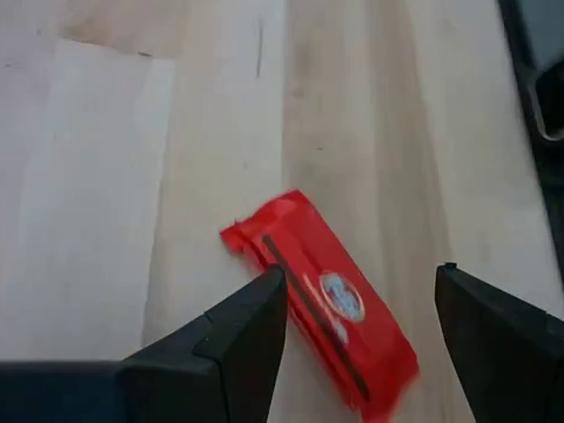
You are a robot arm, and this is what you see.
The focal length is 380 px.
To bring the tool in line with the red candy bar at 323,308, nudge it left.
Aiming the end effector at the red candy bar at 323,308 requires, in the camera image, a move down.
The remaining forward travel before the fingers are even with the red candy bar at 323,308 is 1.6 cm.
